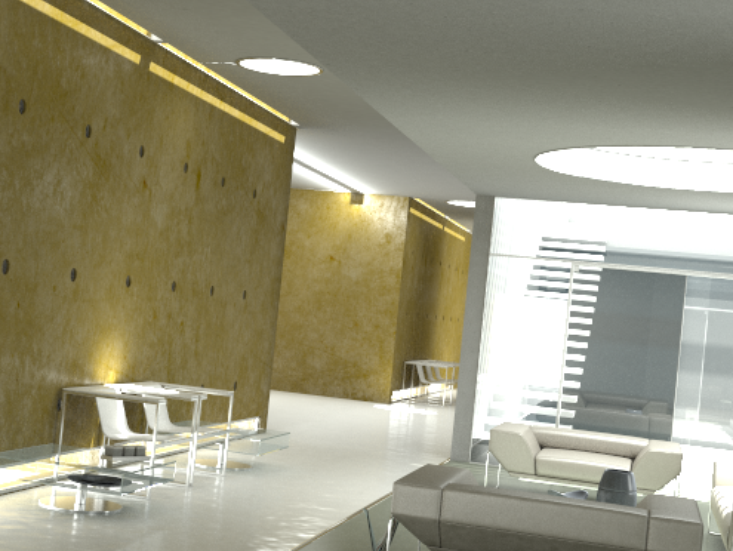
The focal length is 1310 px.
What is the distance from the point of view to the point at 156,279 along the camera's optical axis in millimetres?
10505

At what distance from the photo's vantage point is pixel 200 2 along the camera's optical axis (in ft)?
27.9

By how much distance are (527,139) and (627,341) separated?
4.38 m

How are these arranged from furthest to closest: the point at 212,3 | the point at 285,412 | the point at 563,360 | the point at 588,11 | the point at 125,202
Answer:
the point at 285,412, the point at 563,360, the point at 125,202, the point at 212,3, the point at 588,11

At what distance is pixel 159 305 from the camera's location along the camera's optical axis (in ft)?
34.8

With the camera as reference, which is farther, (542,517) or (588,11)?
(542,517)

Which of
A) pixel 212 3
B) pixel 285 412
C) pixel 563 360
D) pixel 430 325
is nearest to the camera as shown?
pixel 212 3

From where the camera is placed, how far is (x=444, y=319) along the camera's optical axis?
25.7 m

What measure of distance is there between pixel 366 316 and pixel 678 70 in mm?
14680

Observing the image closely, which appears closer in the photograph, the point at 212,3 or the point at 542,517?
the point at 542,517

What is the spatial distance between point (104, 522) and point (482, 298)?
6456 millimetres

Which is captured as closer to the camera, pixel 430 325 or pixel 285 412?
pixel 285 412

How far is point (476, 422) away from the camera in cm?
1337

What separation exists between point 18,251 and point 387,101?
8.17ft

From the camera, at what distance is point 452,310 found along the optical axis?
1046 inches

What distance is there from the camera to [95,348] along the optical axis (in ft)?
31.0

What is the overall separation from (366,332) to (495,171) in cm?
989

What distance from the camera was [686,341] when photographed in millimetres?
12954

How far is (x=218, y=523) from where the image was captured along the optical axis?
8.09 meters

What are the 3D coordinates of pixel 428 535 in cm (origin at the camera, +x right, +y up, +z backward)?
(31, -130, -661)

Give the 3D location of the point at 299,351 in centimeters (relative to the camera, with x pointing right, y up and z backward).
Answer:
(-108, -123, -2116)

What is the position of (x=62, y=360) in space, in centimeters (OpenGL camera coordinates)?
(-209, -59, -892)

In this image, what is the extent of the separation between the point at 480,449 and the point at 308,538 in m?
5.61
